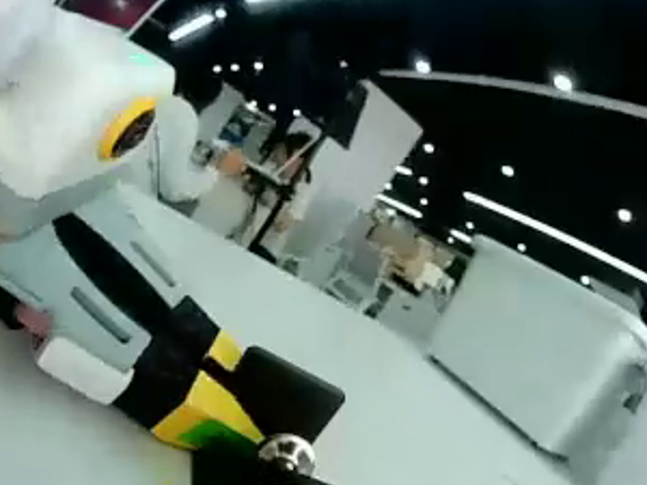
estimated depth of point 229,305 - 41 centimetres
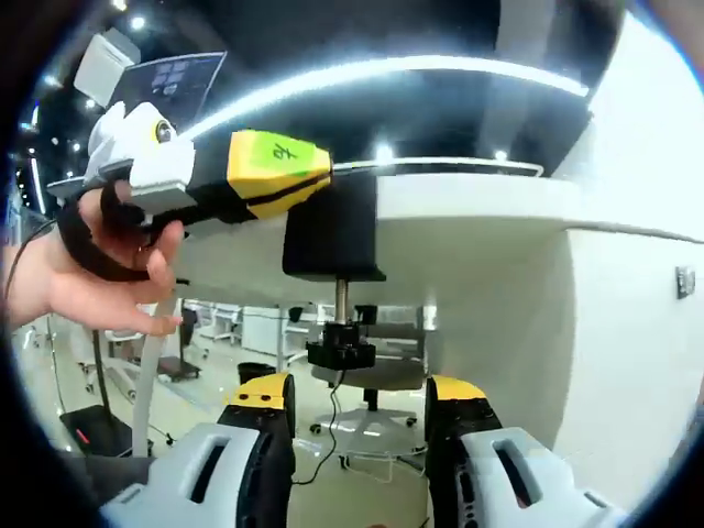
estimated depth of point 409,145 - 289 centimetres
